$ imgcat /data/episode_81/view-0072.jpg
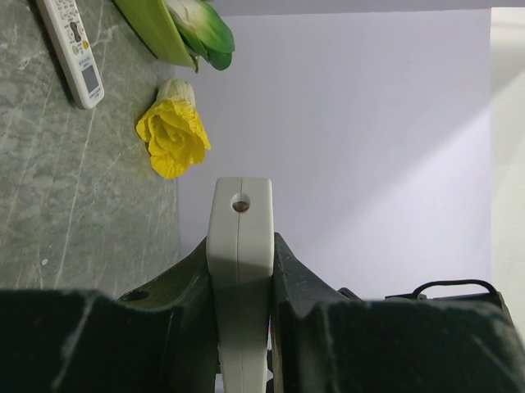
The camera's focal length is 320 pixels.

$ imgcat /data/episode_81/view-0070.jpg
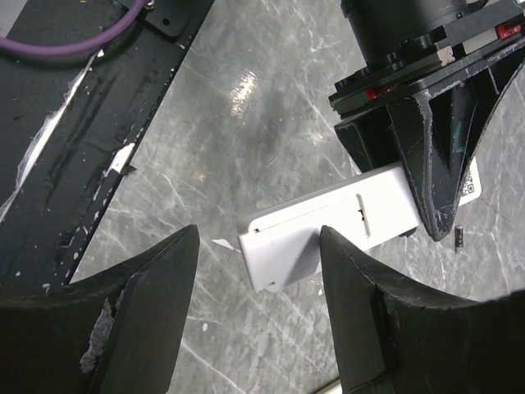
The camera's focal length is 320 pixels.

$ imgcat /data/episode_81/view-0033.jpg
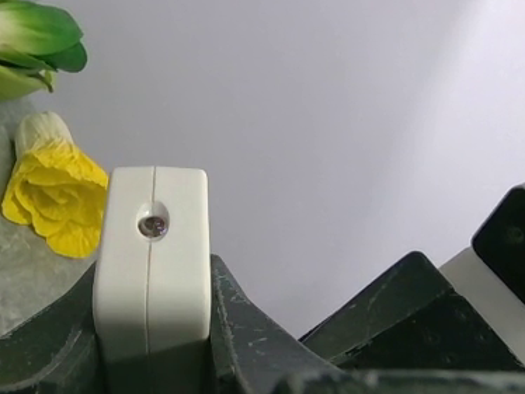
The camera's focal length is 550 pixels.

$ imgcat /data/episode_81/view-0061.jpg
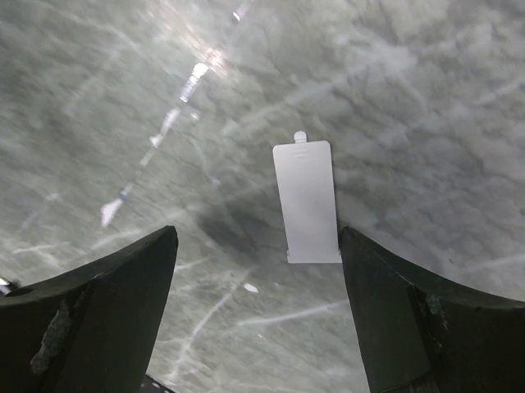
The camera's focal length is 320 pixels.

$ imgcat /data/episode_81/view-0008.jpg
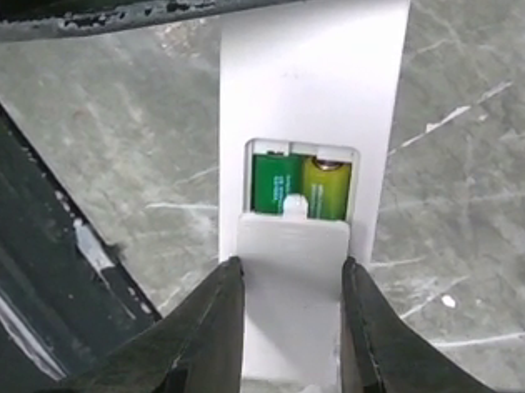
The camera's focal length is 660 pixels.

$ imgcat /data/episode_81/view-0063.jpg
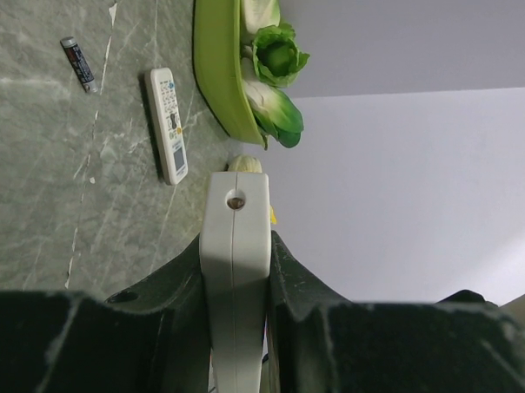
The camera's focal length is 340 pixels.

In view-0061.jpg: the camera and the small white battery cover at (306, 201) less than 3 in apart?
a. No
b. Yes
a
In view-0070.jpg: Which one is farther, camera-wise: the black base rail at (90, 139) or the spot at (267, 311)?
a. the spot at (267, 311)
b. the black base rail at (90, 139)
a
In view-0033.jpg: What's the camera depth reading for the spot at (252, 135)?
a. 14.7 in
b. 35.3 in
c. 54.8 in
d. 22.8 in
b
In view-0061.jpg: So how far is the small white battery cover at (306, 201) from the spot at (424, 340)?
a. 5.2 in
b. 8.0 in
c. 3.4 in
c
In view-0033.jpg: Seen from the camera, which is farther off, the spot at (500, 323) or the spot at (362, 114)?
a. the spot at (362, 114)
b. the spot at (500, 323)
a
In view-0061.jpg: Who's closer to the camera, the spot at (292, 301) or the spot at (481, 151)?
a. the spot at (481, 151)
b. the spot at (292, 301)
a
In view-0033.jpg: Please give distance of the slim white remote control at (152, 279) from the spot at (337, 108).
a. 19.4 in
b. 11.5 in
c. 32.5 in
c
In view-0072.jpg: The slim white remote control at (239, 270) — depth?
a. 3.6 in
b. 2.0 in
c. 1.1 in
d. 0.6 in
a
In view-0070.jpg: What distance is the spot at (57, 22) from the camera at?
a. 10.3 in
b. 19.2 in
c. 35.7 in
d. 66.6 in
a
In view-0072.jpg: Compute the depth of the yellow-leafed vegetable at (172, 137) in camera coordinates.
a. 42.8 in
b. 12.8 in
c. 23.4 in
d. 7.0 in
c
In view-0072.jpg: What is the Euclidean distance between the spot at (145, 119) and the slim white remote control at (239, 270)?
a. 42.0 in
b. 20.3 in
b
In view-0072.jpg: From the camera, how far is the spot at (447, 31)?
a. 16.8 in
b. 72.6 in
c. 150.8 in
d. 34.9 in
d
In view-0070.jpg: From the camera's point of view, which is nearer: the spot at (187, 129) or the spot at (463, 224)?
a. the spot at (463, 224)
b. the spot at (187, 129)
b
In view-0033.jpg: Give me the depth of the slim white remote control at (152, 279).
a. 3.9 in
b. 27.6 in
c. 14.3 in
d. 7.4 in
a
